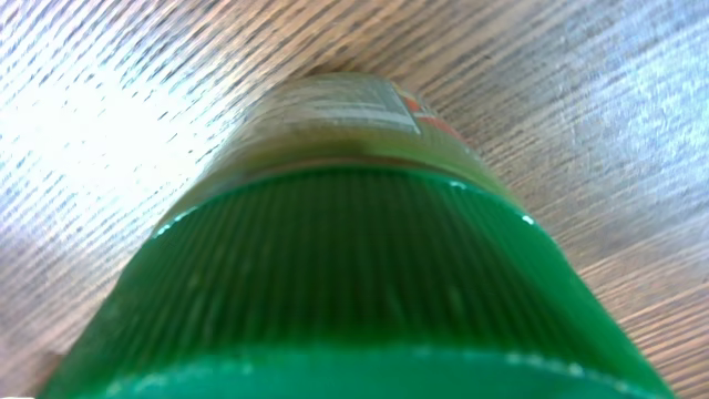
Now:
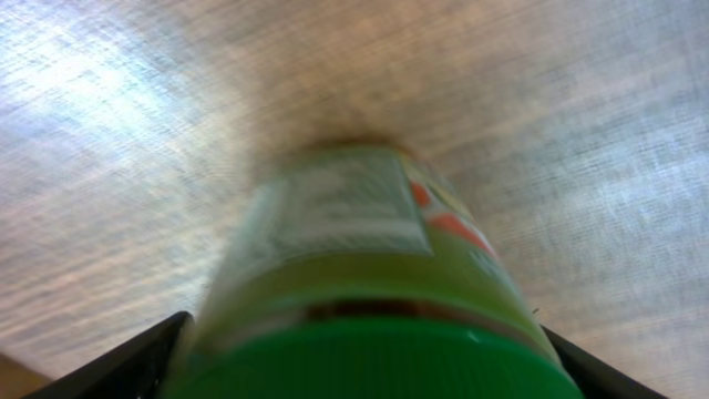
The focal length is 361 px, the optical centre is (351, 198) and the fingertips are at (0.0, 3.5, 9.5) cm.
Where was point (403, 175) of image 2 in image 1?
[393, 90]
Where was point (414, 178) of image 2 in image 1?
[404, 95]
